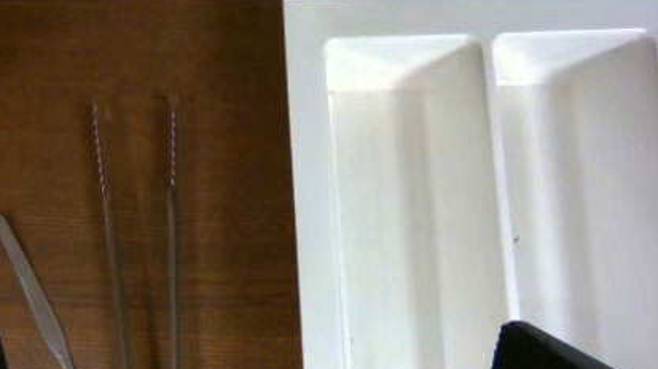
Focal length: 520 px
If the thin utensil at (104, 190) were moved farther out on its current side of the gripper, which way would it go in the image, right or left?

Left

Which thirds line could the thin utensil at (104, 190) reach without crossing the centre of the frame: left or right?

Left

